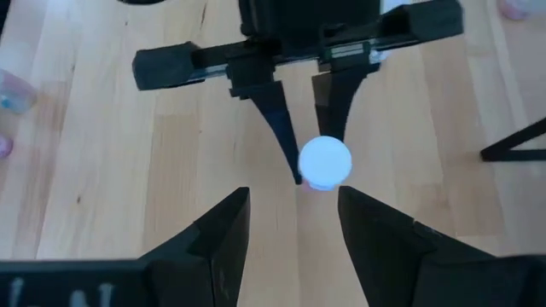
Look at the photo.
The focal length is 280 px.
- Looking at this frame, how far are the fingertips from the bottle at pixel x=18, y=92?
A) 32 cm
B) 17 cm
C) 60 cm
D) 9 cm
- A
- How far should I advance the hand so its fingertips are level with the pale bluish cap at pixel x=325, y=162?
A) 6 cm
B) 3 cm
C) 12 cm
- B
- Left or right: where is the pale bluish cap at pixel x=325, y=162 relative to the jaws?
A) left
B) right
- B
